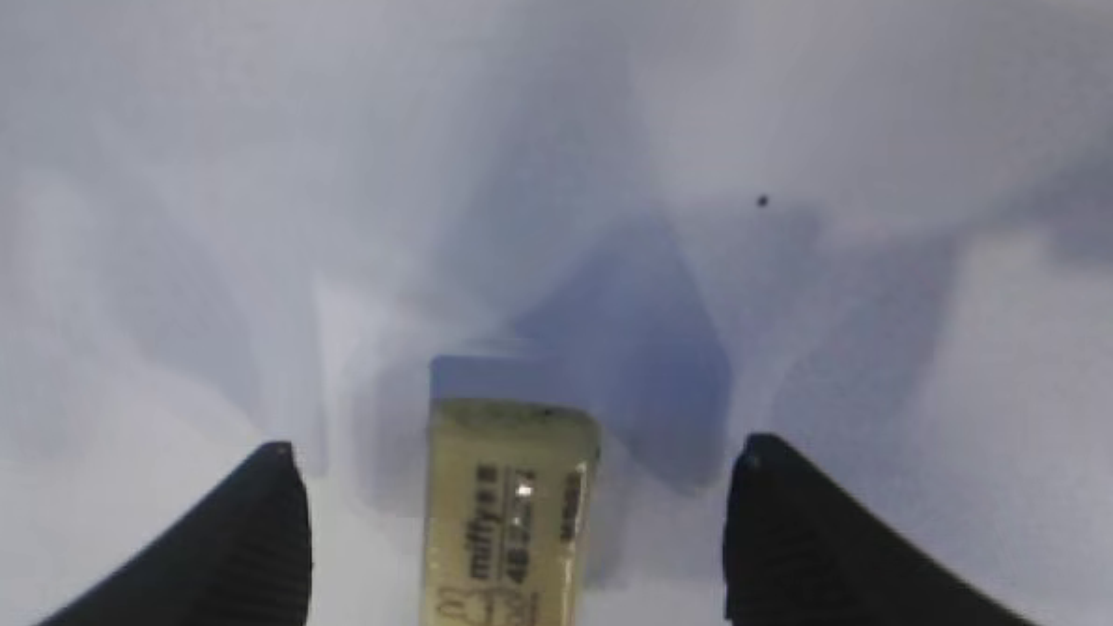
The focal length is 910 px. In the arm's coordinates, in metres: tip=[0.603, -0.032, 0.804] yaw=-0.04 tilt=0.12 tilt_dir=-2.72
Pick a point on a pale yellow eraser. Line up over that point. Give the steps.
Pale yellow eraser: at (507, 518)
Spot straight below the gripper: (509, 463)
Error right in the picture ≈ 0.000 m
Error up in the picture ≈ -0.005 m
Picture right, in the arm's axes = (cos(yaw), sin(yaw)) = (cos(-0.04), sin(-0.04)) = (0.999, -0.040)
Picture up, in the arm's axes = (-sin(yaw), cos(yaw)) = (0.040, 0.999)
Move = error right × picture right + error up × picture up = 0.000 × (0.999, -0.040) + (-0.005) × (0.040, 0.999) = (0.000, -0.005) m
Goal = tip + move = (0.603, -0.032) + (0.000, -0.005) = (0.603, -0.037) m
Length of the move = √(0.000² + (-0.005)²) = 0.005 m
Lined up to begin with (within 0.02 m)? 0.005 < 0.02, so yes
